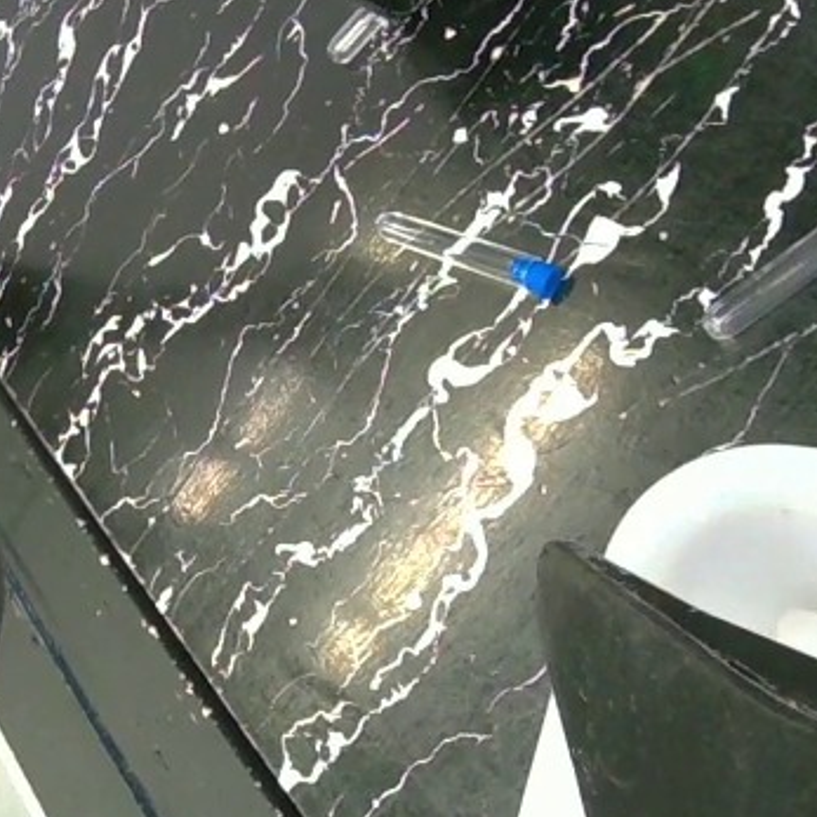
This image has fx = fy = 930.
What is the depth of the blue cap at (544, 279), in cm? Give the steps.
Real size ≈ 2.5 cm
Edges: (512, 264), (569, 292)
Apparent size = √((569 - 512)² + (292 - 264)²) = 64 px
Depth = focal length × real size / apparent size = 930 × 2.5 / 64 = 36.3 cm
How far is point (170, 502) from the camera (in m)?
0.456
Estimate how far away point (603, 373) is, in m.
0.337
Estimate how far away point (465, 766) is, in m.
0.348
